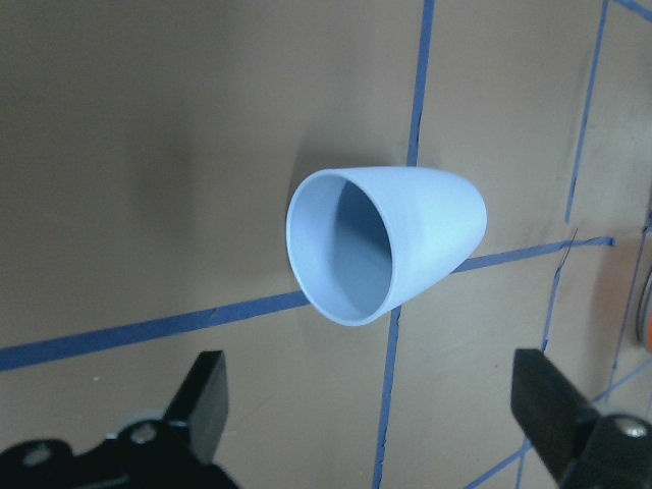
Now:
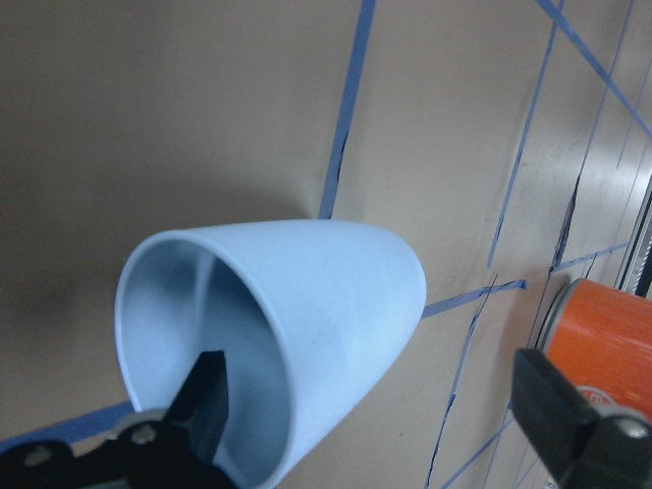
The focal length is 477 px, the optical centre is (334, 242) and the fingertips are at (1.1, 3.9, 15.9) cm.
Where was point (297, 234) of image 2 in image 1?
[396, 173]
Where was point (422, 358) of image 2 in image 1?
[508, 298]
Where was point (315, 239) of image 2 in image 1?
[407, 176]
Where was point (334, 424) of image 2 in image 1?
[421, 285]
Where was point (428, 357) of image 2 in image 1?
[514, 298]
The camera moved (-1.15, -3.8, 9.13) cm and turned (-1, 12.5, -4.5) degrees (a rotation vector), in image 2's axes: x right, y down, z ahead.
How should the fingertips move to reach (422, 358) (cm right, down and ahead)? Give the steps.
Match in image 1: (508, 298)
Lens distortion: small
Corrected for the turn = (508, 298) rotated by (1, -12.5, 4.5) degrees = (393, 296)
Parallax in y = 296 - 358 = -62 px
Pixels from centre = 296 - 242 = 54 px
Depth = (focal length * move down - pixels from centre * move ahead) / parallax = (477 * (-3.8) - 54 * 9.13) / (-62) = (-1812.6 - 493.02) / (-62) = -2305.62 / (-62) = 37.2 cm
Right of the camera = (x - centre x) * depth / focal length = (422 - 334) * 37.2 / 477 = 6.9 cm
Down from the camera = (y - centre y) * depth / focal length = (358 - 242) * 37.2 / 477 = 9.0 cm
Offset = (right, down, depth) - fingertips = (6.9, 9.0, 37.2) - (1.1, 3.9, 15.9) = (5.8, 5.1, 21.3) cm
Is that point where the fingertips would close? no
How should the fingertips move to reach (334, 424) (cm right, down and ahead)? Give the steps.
Match in image 1: (421, 285)
Lens distortion: small
Corrected for the turn = (421, 285) rotated by (1, -12.5, 4.5) degrees = (313, 279)
Parallax in y = 279 - 424 = -145 px
Pixels from centre = 279 - 242 = 37 px
Depth = (focal length * move down - pixels from centre * move ahead) / parallax = (477 * (-3.8) - 37 * 9.13) / (-145) = (-1812.6 - 337.81) / (-145) = -2150.41 / (-145) = 14.8 cm
Right of the camera = (x - centre x) * depth / focal length = (334 - 334) * 14.8 / 477 = 0.0 cm
Down from the camera = (y - centre y) * depth / focal length = (424 - 242) * 14.8 / 477 = 5.6 cm
Offset = (right, down, depth) - fingertips = (0.0, 5.6, 14.8) - (1.1, 3.9, 15.9) = (-1.1, 1.7, -1.1) cm
Is that point where the fingertips would close? maybe
